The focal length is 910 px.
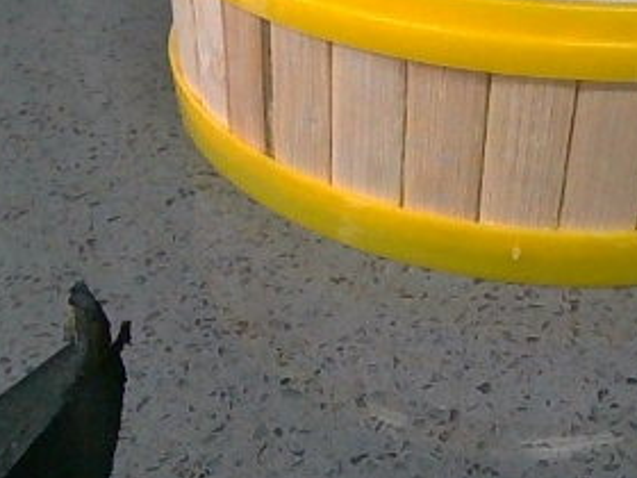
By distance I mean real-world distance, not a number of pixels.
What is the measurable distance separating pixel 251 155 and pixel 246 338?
50 millimetres

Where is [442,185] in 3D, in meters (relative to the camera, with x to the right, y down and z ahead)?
(0.026, -0.011, 0.192)

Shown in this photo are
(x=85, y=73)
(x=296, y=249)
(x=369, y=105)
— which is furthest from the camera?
(x=85, y=73)

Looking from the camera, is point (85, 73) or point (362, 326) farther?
point (85, 73)

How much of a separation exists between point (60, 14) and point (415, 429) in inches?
8.55

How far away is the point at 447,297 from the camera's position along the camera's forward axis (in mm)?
199

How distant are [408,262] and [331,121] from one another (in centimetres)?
3.7

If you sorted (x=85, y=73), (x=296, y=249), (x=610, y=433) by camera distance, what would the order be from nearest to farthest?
1. (x=610, y=433)
2. (x=296, y=249)
3. (x=85, y=73)

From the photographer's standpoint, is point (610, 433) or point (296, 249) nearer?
point (610, 433)

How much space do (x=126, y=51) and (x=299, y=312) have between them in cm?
14.0

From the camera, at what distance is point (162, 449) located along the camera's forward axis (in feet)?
0.551

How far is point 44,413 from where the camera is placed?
85 millimetres

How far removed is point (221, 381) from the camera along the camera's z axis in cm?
18.1

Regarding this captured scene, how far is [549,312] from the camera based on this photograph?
19.4 cm

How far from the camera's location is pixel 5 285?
20.5 cm

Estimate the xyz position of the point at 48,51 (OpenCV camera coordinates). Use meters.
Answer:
(-0.086, -0.061, 0.297)

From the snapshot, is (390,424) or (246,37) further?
(246,37)

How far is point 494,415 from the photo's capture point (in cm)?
17.1

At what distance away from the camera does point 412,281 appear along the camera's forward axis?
204 mm

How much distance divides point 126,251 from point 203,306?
0.027 m

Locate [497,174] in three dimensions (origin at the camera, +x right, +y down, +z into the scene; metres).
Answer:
(0.037, -0.013, 0.186)

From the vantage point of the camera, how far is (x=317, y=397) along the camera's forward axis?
177 millimetres

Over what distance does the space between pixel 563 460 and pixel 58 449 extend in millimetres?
104
